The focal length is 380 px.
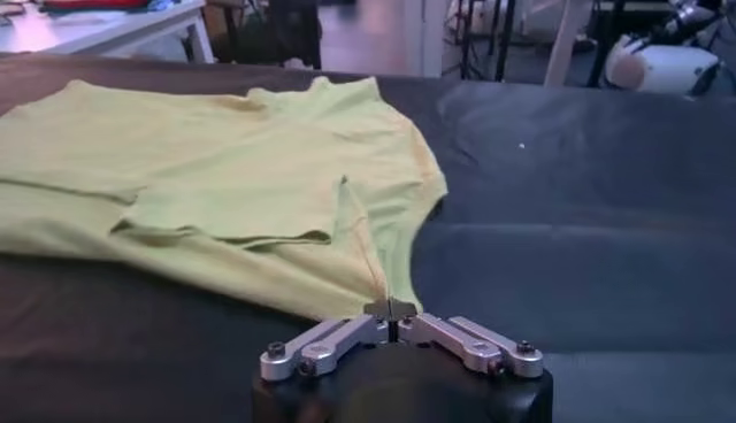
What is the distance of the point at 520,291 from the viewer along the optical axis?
263 mm

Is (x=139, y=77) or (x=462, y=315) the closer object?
(x=462, y=315)

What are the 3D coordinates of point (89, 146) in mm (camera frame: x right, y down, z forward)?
(-316, -80, 422)

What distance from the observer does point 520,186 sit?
13.97 inches

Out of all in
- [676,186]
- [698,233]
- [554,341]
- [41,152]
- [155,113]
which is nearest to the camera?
[554,341]

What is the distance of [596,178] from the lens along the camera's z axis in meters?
0.36

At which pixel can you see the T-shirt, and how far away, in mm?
(231, 172), 372 mm

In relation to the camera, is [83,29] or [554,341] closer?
[554,341]

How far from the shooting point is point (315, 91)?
0.50 meters

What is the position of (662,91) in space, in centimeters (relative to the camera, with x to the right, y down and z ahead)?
(168.7, -72.5, 215.7)

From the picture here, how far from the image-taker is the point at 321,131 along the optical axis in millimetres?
422

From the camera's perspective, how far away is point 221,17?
1.88 m

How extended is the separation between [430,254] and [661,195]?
0.22 meters

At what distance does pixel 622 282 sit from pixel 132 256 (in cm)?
35.4

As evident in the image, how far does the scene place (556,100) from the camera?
1.615 ft

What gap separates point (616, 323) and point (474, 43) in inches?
134.99

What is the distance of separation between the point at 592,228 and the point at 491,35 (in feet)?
10.77

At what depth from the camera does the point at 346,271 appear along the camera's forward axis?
10.42 inches
